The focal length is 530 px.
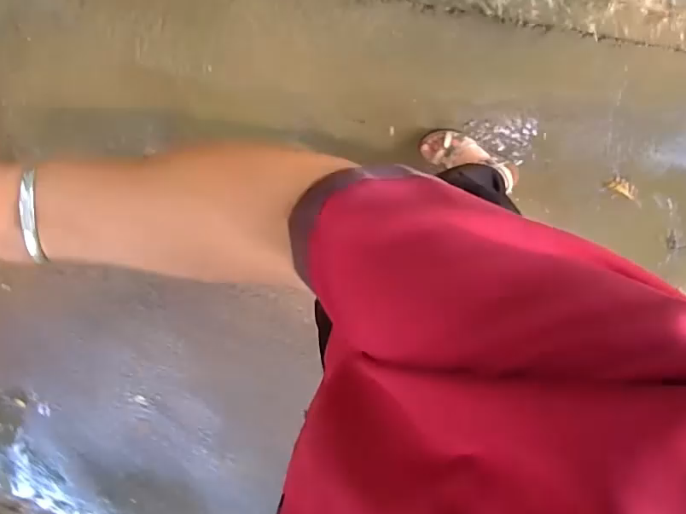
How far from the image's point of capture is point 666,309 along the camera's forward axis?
15.1 cm

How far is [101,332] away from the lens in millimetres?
1521

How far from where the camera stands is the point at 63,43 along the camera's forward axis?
3.911ft

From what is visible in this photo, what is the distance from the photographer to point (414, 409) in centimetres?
19.8

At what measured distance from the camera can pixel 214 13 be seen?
1134 millimetres

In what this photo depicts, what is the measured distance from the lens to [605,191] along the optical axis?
124.7cm

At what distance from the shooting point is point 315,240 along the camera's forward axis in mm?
264

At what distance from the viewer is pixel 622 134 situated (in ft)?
4.016
